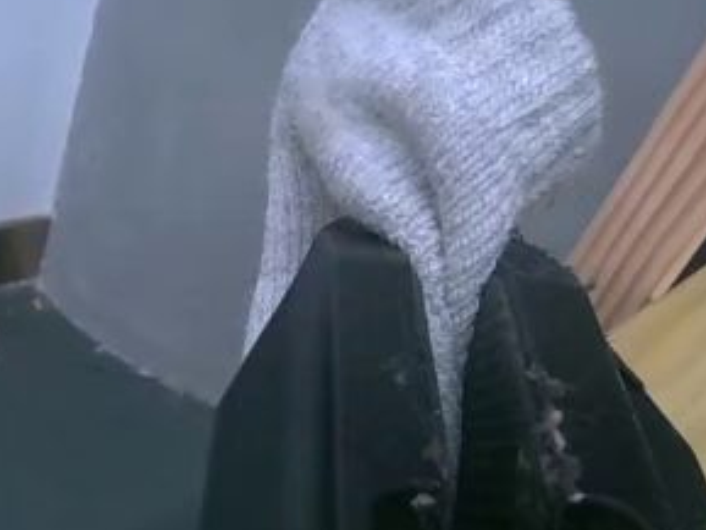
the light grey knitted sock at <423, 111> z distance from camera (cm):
8
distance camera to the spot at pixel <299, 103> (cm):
10
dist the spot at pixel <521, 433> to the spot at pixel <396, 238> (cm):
2
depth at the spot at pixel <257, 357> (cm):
7
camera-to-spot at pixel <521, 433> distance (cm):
7
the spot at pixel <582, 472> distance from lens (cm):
6
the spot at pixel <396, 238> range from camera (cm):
8
